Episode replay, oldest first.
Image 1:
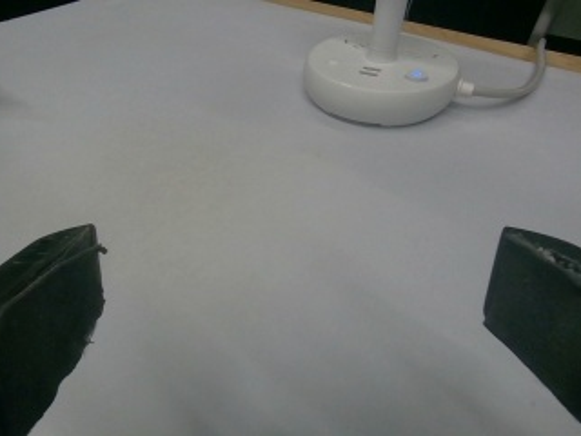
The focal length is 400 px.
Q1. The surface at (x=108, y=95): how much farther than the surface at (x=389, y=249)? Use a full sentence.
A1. The depth of the surface at (x=108, y=95) exceeds that of the surface at (x=389, y=249) by 111 mm.

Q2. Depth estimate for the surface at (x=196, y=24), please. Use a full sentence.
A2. From the viewpoint of this photo, the surface at (x=196, y=24) is 450 mm away.

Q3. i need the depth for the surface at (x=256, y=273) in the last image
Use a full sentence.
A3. From the lens, the surface at (x=256, y=273) in the last image is about 197 mm away.

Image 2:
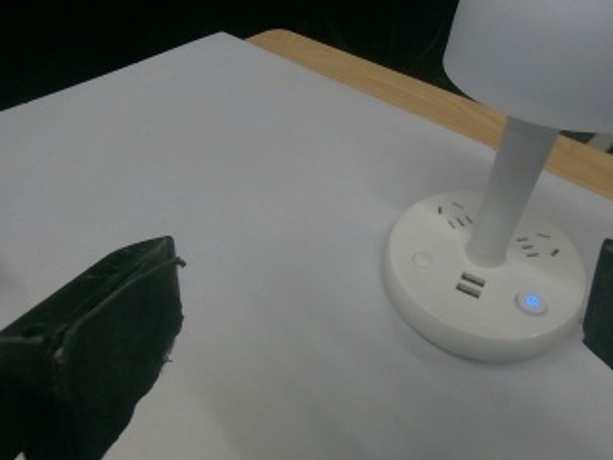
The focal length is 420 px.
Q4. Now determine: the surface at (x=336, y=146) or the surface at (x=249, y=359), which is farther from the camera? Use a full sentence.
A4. In terms of distance to the camera, between the surface at (x=336, y=146) and the surface at (x=249, y=359) the larger belongs to the surface at (x=336, y=146).

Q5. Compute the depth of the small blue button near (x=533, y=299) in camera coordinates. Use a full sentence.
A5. The distance between the lens and the small blue button near (x=533, y=299) is 213 mm.

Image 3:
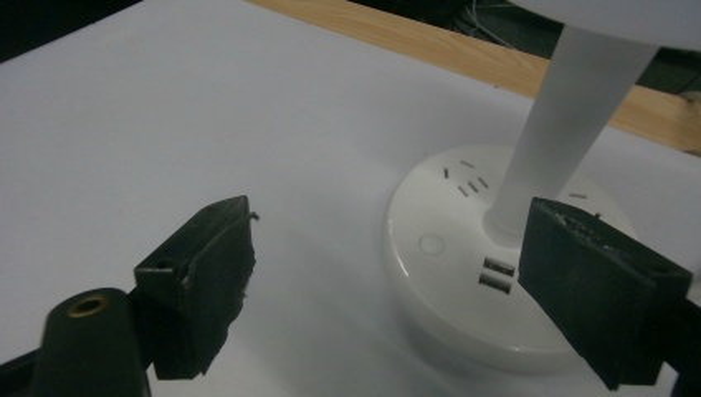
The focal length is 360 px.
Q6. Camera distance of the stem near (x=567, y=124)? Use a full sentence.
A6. The stem near (x=567, y=124) has a depth from the camera of 110 mm.

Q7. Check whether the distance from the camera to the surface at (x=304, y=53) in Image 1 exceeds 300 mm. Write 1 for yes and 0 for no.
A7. 1

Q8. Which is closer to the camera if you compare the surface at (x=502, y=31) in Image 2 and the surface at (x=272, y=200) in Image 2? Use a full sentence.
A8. Of the surface at (x=502, y=31) in Image 2 and the surface at (x=272, y=200) in Image 2, the shallower in depth is the surface at (x=502, y=31) in Image 2.

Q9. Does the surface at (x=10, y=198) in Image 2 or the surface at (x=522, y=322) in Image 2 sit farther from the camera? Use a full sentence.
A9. Of the surface at (x=10, y=198) in Image 2 and the surface at (x=522, y=322) in Image 2, the more remote from the camera is the surface at (x=10, y=198) in Image 2.

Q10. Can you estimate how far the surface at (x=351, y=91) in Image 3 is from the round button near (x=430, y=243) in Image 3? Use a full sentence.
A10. The round button near (x=430, y=243) in Image 3 and the surface at (x=351, y=91) in Image 3 are 165 mm apart.

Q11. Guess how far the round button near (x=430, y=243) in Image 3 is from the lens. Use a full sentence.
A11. The round button near (x=430, y=243) in Image 3 sits 166 mm from the camera.

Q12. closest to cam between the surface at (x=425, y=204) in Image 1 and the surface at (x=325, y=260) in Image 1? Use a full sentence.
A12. Between the surface at (x=425, y=204) in Image 1 and the surface at (x=325, y=260) in Image 1, the one more in the foreground is the surface at (x=325, y=260) in Image 1.

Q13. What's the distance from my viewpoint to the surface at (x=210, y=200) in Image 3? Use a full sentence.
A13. The surface at (x=210, y=200) in Image 3 lies at roughly 225 mm from the camera.

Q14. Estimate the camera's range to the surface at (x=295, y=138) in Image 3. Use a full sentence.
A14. The distance from the camera to the surface at (x=295, y=138) in Image 3 is 256 mm.

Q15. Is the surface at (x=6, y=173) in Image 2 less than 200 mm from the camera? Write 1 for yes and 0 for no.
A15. 0

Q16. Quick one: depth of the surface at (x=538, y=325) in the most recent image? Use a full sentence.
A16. From where the picture was taken, the surface at (x=538, y=325) in the most recent image is about 141 mm away.

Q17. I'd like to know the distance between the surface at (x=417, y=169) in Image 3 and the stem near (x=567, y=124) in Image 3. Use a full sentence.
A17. The surface at (x=417, y=169) in Image 3 and the stem near (x=567, y=124) in Image 3 are 89 mm apart.

